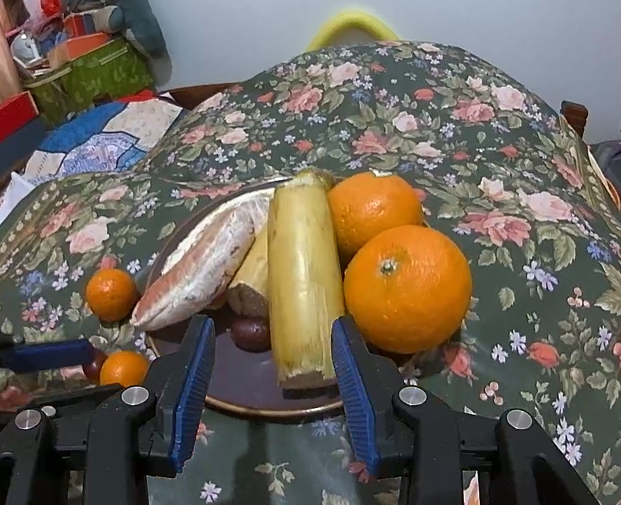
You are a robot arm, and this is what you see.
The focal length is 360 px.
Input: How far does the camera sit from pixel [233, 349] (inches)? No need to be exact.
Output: Close to 8 in.
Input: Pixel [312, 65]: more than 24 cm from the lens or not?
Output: yes
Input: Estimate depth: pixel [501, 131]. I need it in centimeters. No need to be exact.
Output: Somewhere near 40 cm.
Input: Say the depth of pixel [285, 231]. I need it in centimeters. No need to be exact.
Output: 19 cm from the camera.
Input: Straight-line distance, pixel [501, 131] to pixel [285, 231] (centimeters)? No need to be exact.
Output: About 37 cm.
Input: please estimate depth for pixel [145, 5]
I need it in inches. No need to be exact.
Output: 48 in or so.
